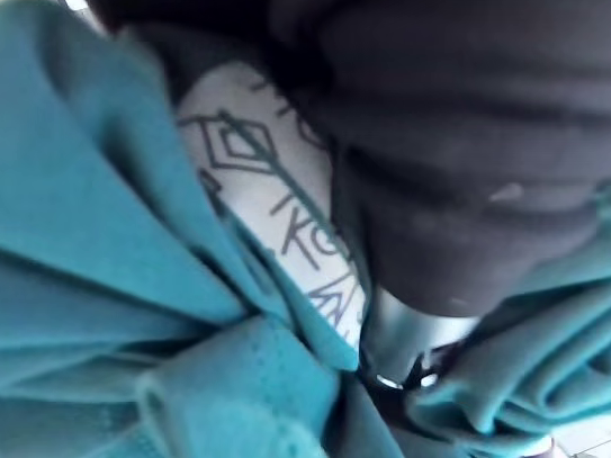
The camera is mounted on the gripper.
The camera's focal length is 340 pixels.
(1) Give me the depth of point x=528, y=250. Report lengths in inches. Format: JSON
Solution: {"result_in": 2.9}
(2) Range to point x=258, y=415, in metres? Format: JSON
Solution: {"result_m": 0.062}
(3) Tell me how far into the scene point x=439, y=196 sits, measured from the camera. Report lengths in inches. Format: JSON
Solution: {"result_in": 2.8}
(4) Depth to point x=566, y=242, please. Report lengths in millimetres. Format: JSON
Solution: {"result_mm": 71}
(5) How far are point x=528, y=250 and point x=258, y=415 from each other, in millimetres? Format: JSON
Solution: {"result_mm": 67}
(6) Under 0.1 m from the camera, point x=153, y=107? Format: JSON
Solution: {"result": true}
